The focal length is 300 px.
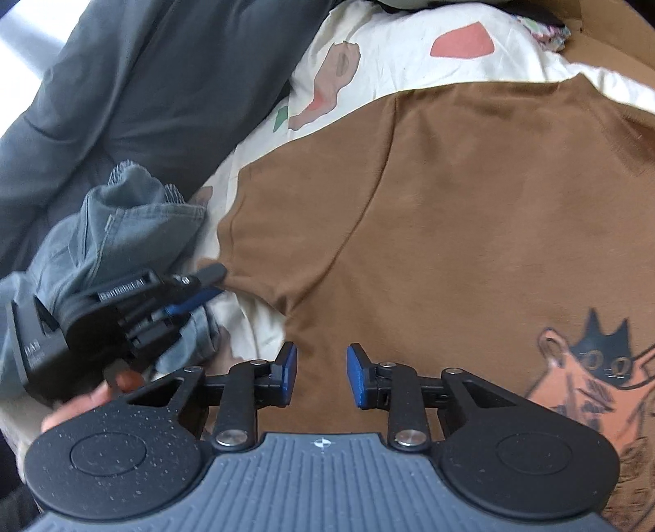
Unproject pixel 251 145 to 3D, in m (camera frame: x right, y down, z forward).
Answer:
(-0.112, -0.199, 0.416)

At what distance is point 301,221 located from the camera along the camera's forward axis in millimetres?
271

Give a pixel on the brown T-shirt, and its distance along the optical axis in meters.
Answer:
(430, 196), 0.210 meters

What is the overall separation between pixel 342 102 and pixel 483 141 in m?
0.196

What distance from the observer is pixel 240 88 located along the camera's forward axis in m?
0.378

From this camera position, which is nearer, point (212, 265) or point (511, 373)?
point (511, 373)

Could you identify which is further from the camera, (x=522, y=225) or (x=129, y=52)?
(x=129, y=52)

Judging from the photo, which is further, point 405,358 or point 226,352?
point 226,352

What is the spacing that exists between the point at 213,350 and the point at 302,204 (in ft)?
0.530

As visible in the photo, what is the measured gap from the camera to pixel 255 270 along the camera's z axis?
0.894 ft

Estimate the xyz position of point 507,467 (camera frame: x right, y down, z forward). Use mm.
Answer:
(35, 37, 43)

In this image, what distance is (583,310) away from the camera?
0.422ft

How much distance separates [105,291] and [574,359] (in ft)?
0.958

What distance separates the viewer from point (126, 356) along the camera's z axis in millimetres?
195

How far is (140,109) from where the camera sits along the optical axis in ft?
1.132

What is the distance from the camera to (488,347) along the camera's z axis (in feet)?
0.497

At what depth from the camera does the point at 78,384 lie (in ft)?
0.503

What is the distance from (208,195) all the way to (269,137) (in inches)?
5.04
